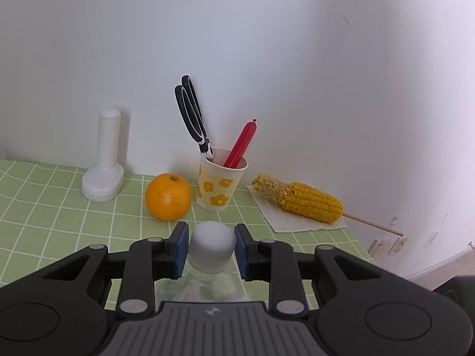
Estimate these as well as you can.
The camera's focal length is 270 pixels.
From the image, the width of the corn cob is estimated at 0.050m.
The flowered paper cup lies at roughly 0.364m from the camera.
